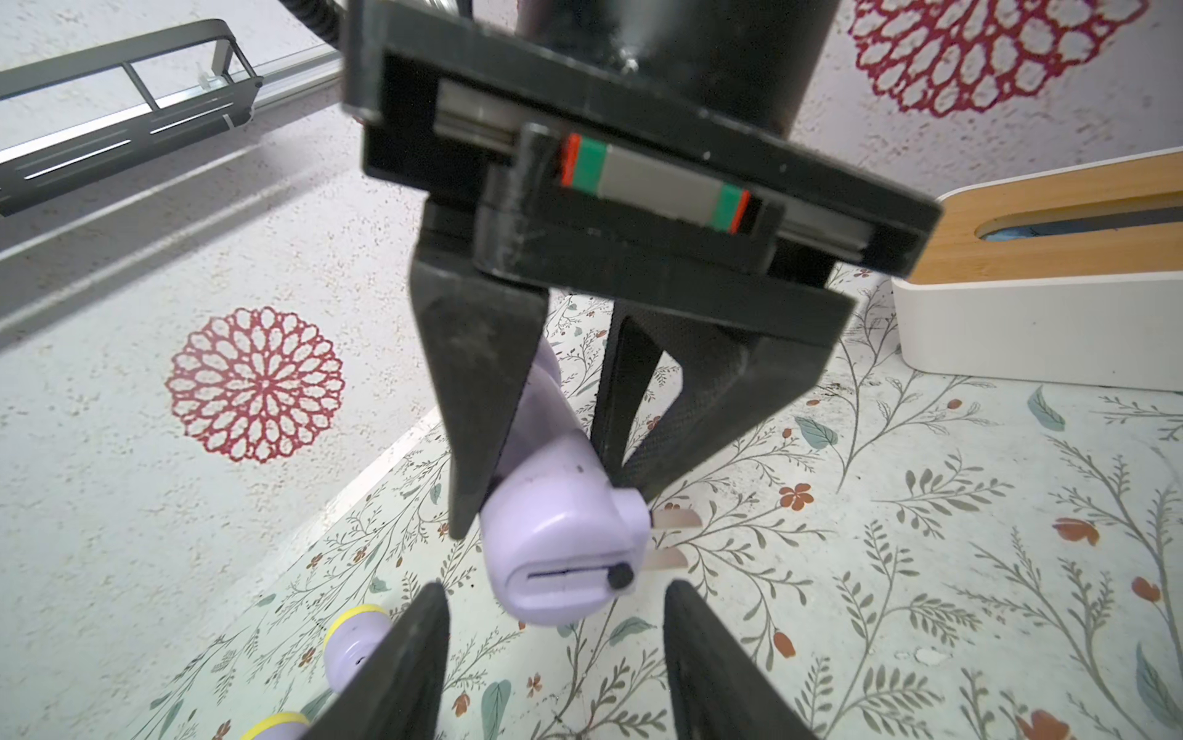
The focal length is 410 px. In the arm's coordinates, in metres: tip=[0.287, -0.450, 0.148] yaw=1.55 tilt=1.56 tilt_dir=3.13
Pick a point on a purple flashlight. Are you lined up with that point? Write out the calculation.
Purple flashlight: at (558, 543)
Spot straight below the gripper: (564, 600)
Offset right in the picture ≈ 0.007 m
Offset up in the picture ≈ 0.000 m
Picture right, in the arm's axes = (cos(yaw), sin(yaw)) = (cos(1.55), sin(1.55)) = (0.021, 1.000)
Picture up, in the arm's axes = (-sin(yaw), cos(yaw)) = (-1.000, 0.021)
Move = offset right × picture right + offset up × picture up = 0.007 × (0.021, 1.000) + 0.000 × (-1.000, 0.021) = (0.000, 0.007) m
Target = tip + move = (0.287, -0.450) + (0.000, 0.007) = (0.287, -0.443) m
Length of the move = √(0.000² + 0.007²) = 0.007 m
Lined up (within 0.02 m)? 0.007 < 0.02, so yes
